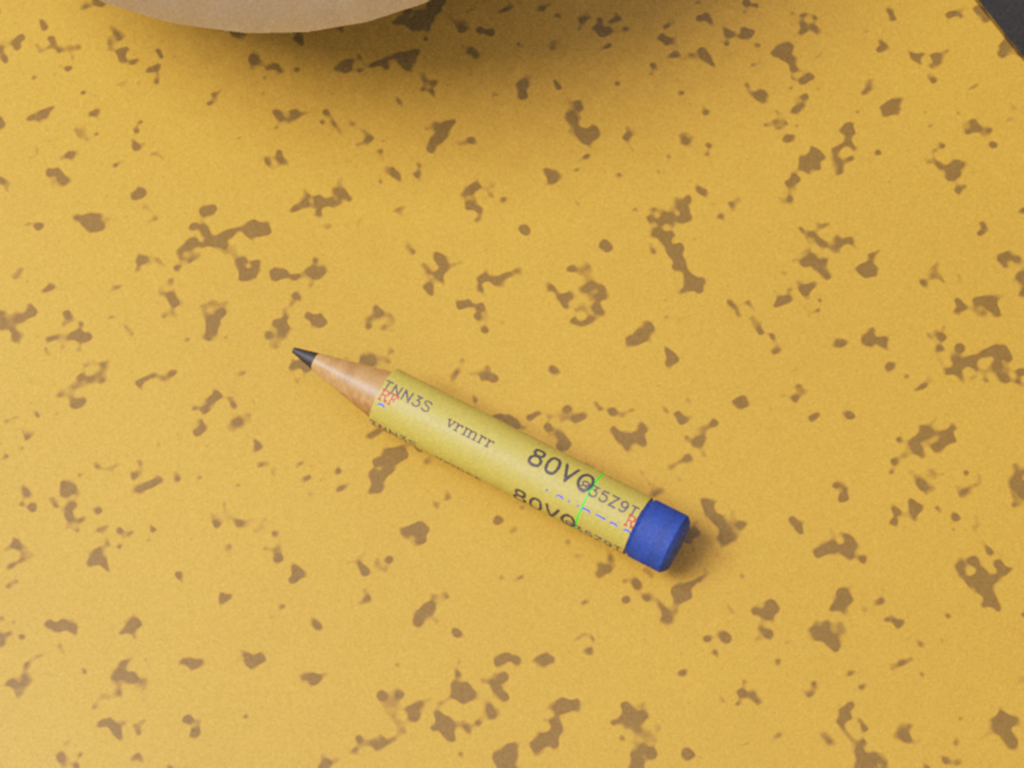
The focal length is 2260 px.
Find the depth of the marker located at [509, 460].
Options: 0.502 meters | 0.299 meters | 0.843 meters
0.502 meters
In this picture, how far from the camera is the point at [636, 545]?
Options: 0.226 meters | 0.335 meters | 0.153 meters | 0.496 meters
0.496 meters
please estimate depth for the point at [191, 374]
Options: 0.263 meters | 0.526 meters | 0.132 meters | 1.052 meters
0.526 meters
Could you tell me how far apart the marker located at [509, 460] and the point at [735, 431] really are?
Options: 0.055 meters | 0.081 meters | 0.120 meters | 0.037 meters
0.055 meters
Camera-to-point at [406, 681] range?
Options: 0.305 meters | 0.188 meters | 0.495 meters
0.495 meters
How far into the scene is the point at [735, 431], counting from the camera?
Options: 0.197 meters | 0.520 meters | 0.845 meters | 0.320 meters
0.520 meters
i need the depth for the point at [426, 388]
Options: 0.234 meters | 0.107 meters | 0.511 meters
0.511 meters
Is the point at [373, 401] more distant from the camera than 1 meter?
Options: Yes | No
No
